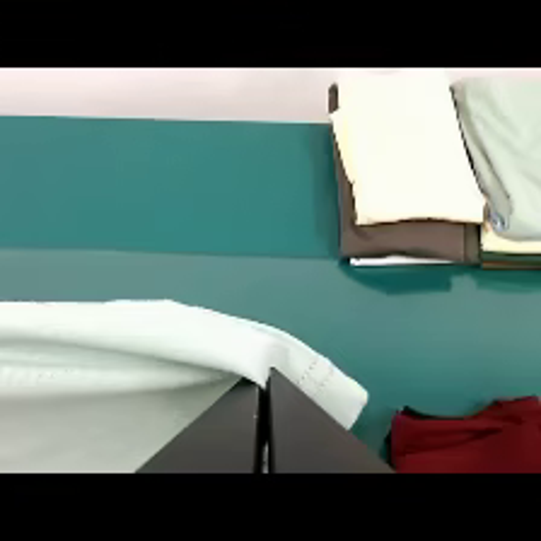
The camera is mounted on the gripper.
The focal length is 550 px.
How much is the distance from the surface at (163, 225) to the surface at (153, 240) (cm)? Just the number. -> 2.2
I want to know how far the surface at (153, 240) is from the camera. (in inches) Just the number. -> 25.6
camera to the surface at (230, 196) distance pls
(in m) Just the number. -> 0.669
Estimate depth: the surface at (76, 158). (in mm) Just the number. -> 704
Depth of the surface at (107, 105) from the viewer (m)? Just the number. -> 0.747
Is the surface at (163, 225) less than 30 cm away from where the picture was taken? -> No.
